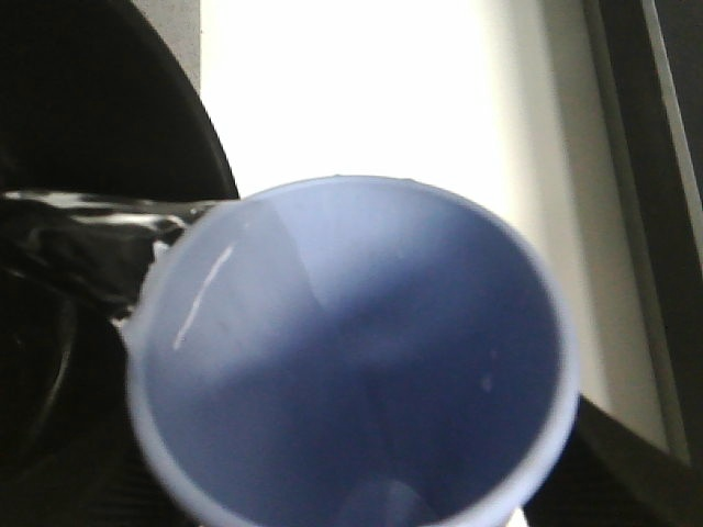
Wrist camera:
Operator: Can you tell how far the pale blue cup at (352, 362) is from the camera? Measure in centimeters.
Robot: 15.3 cm.
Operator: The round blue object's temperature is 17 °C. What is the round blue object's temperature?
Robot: The round blue object's temperature is 17 °C.
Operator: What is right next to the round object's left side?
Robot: A shiny black part
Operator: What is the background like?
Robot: A bright white panel with dark edges
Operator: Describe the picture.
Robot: A close-up, slightly blurry view shows a smooth, round blue object like a cup, with shiny black parts to its left and a bright white surface behind it.
